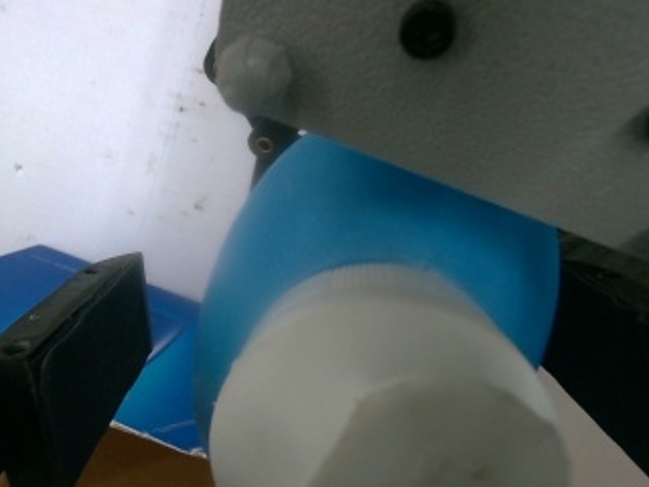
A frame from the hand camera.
line length the surface at (179, 120) to the surface at (39, 414) (centimeters) ... 30.9
dist the surface at (410, 429) to the surface at (491, 230) (centimeters) ... 4.0
the surface at (410, 429) z-depth (centimeters) ... 4.6
depth order the surface at (179, 120) vs the surface at (491, 230) - farther ... surface at (179, 120)
the surface at (169, 65) distance from lens (centimeters) ... 32.7
